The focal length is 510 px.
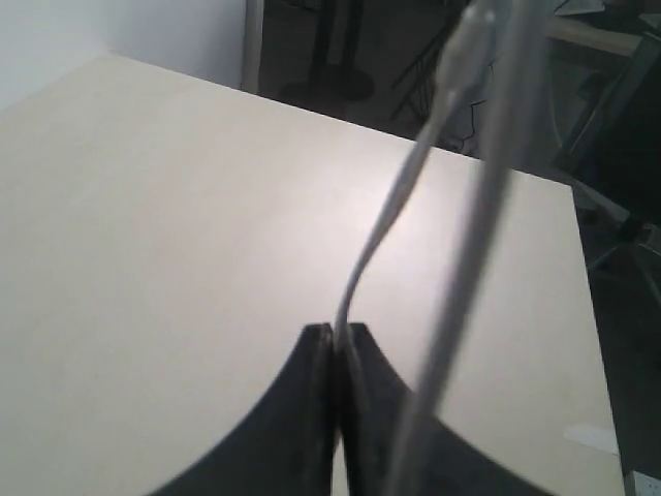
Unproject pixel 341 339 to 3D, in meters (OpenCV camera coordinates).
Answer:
(0.003, 0.024, 0.105)

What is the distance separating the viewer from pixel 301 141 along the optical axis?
0.674m

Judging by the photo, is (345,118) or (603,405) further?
(345,118)

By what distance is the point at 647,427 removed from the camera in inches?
51.62

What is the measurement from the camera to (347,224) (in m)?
0.558

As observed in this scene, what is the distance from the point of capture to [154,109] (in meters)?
0.675

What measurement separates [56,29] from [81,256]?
36.0cm

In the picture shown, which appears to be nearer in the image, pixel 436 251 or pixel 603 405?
pixel 603 405

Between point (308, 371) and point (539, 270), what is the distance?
0.516 m

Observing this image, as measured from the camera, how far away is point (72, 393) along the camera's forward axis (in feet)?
1.194

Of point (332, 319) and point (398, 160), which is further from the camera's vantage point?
point (398, 160)

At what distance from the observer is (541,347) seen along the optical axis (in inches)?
18.48

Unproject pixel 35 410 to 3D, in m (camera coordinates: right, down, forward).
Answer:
(-0.199, 0.126, 0.350)

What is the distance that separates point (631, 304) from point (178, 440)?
66.33 inches

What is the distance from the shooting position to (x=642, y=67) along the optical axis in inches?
45.51

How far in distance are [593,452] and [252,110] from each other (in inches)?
22.05

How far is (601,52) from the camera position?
55.17 inches
